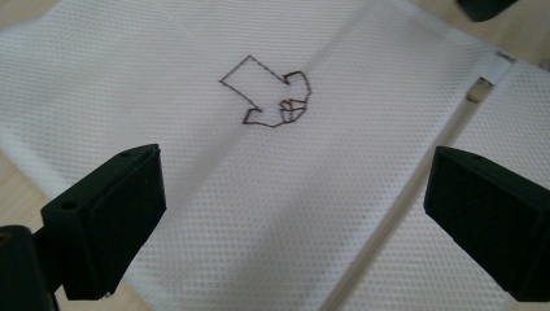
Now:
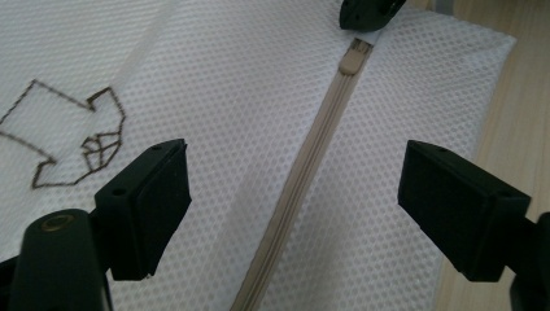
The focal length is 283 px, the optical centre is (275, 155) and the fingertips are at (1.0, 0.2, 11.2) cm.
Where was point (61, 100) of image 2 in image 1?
[266, 72]
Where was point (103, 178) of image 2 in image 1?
[292, 128]
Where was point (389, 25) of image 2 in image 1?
[509, 72]
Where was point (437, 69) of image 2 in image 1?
[543, 113]
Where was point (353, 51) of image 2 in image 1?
[479, 85]
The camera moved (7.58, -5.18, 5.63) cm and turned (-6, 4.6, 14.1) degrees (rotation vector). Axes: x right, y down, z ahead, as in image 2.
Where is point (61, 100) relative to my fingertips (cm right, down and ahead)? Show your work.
Same point in image 1: (266, 72)
Lens distortion: small
With the camera's turn undone = (266, 72) rotated by (6, -4.6, -14.1) degrees = (218, 46)
Shift in x = 218 - 61 = 157 px
Pixels from centre = 218 - 275 = -57 px
Depth = (focal length * move right - pixels from centre * move ahead) / shift = (283 * 7.58 - (-57) * 5.63) / 157 = (2145.14 - (-320.91)) / 157 = 2466.05 / 157 = 15.7 cm
Right of the camera = (x - centre x) * depth / focal length = (61 - 275) * 15.7 / 283 = -11.9 cm
Down from the camera = (y - centre y) * depth / focal length = (100 - 155) * 15.7 / 283 = -3.1 cm
Offset = (right, down, depth) - fingertips = (-11.9, -3.1, 15.7) - (1.0, 0.2, 11.2) = (-12.9, -3.3, 4.5) cm
Between the fingers? no
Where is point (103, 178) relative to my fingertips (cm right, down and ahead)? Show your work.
Same point in image 1: (292, 128)
Lens distortion: small
With the camera's turn undone = (292, 128) rotated by (6, -4.6, -14.1) degrees = (259, 97)
Shift in x = 259 - 103 = 156 px
Pixels from centre = 259 - 275 = -16 px
Depth = (focal length * move right - pixels from centre * move ahead) / shift = (283 * 7.58 - (-16) * 5.63) / 156 = (2145.14 - (-90.08)) / 156 = 2235.22 / 156 = 14.3 cm
Right of the camera = (x - centre x) * depth / focal length = (103 - 275) * 14.3 / 283 = -8.7 cm
Down from the camera = (y - centre y) * depth / focal length = (178 - 155) * 14.3 / 283 = 1.2 cm
Offset = (right, down, depth) - fingertips = (-8.7, 1.2, 14.3) - (1.0, 0.2, 11.2) = (-9.7, 1.0, 3.1) cm
Between the fingers? no
